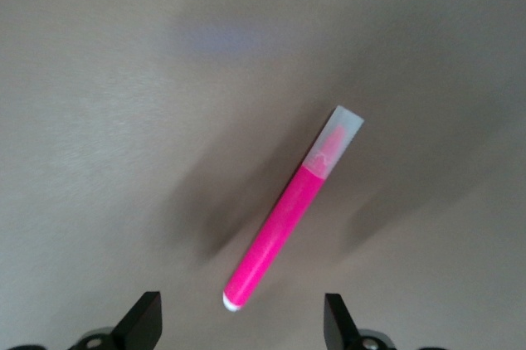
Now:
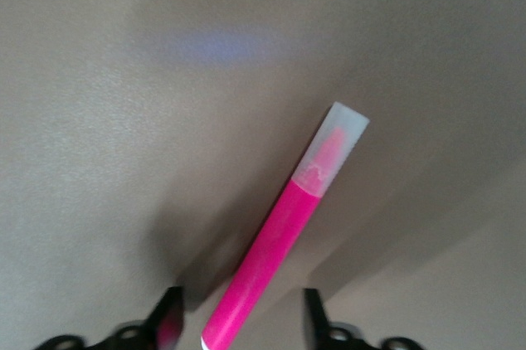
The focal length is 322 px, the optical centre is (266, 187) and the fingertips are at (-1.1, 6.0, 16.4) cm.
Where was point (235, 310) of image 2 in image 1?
[254, 269]
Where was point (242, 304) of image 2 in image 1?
[260, 264]
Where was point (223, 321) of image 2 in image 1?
[243, 278]
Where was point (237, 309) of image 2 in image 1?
[256, 268]
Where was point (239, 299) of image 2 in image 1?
[257, 260]
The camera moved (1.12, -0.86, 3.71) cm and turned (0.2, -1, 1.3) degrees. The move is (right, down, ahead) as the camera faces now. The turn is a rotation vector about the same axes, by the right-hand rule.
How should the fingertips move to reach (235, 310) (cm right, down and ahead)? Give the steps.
Match in image 1: (254, 269)
Lens distortion: small
With the camera's turn undone = (254, 269) rotated by (-0.2, 1, -1.3) degrees = (261, 270)
Disparity in y = 270 − 310 = -40 px
Pixels from centre = 270 − 187 = 83 px
Depth = (focal length × move down − pixels from centre × move ahead) ÷ disparity = (322 × (-0.86) − 83 × 3.71) ÷ (-40) = (-276.92 − 307.93) ÷ (-40) = -584.85 ÷ (-40) = 14.6 cm
Right of the camera = (x − centre x) × depth ÷ focal length = (235 − 266) × 14.6 ÷ 322 = -1.4 cm
Down from the camera = (y − centre y) × depth ÷ focal length = (310 − 187) × 14.6 ÷ 322 = 5.6 cm
From the fingertips = (right, down, depth) − fingertips = (-1.4, 5.6, 14.6) − (-1.1, 6.0, 16.4) = (-0.3, -0.4, -1.8) cm
Between the fingers? yes
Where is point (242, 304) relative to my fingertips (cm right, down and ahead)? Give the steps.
Match in image 1: (260, 264)
Lens distortion: small
With the camera's turn undone = (260, 264) rotated by (-0.2, 1, -1.3) degrees = (267, 265)
Disparity in y = 265 − 304 = -39 px
Pixels from centre = 265 − 187 = 78 px
Depth = (focal length × move down − pixels from centre × move ahead) ÷ disparity = (322 × (-0.86) − 78 × 3.71) ÷ (-39) = (-276.92 − 289.38) ÷ (-39) = -566.3 ÷ (-39) = 14.5 cm
Right of the camera = (x − centre x) × depth ÷ focal length = (242 − 266) × 14.5 ÷ 322 = -1.1 cm
Down from the camera = (y − centre y) × depth ÷ focal length = (304 − 187) × 14.5 ÷ 322 = 5.3 cm
From the fingertips = (right, down, depth) − fingertips = (-1.1, 5.3, 14.5) − (-1.1, 6.0, 16.4) = (0.0, -0.7, -1.9) cm
Between the fingers? yes
